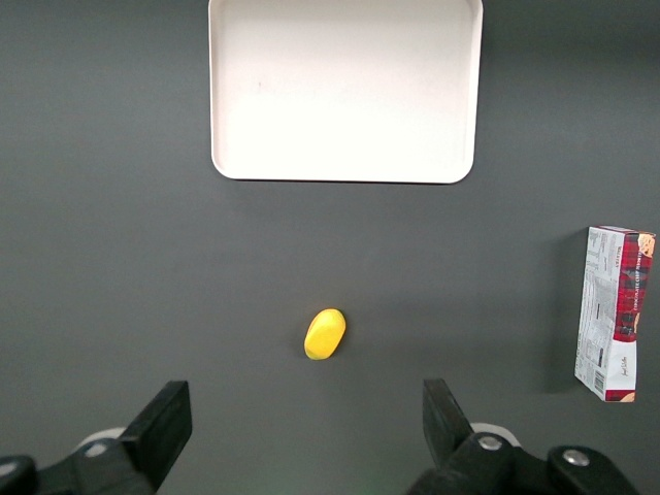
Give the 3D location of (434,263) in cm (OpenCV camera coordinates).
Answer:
(15.4, 1.6, 60.6)

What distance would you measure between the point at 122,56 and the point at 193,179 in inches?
7.90

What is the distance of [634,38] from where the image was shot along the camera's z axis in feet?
1.80

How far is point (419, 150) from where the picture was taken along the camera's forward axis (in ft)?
1.90

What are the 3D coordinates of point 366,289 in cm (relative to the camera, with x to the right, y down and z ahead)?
(5.2, 5.6, 61.6)

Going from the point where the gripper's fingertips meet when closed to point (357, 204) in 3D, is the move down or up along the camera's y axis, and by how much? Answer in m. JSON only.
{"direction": "up", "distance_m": 0.124}

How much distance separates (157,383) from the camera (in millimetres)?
654

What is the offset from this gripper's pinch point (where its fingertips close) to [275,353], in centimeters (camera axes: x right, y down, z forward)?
(-7.9, 10.8, 47.5)

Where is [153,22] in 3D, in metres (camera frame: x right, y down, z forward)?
(-0.256, -0.329, 0.566)

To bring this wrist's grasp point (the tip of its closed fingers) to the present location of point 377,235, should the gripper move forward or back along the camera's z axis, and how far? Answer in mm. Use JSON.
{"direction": "forward", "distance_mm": 439}

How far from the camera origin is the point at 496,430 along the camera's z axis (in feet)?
2.11

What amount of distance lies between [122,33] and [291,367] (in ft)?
1.82

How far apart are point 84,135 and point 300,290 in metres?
0.40

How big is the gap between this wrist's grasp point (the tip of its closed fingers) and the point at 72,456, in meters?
0.08

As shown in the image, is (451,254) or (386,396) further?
(386,396)

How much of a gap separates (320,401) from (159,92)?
1.753 feet

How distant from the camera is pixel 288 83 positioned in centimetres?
57.1

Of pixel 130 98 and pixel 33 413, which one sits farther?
pixel 33 413

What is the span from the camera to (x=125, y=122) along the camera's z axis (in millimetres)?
588

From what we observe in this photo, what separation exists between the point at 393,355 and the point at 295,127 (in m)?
0.38

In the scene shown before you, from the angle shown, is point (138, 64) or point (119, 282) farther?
point (119, 282)

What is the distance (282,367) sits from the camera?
64.2 centimetres

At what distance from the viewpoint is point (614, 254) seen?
0.53 m

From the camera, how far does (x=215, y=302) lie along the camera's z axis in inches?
24.74

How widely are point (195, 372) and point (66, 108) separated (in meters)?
0.45
